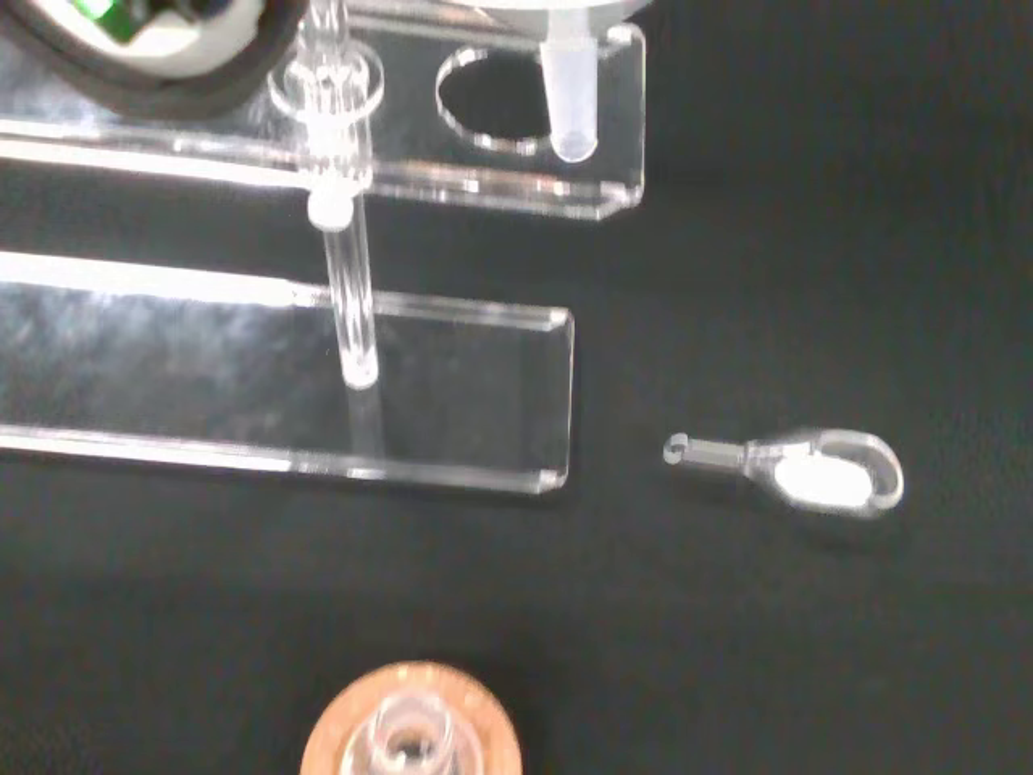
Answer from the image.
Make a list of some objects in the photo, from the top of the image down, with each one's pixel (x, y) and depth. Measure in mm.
1. clear glass tube: [346, 251]; 374 mm
2. clear acrylic rack: [99, 357]; 460 mm

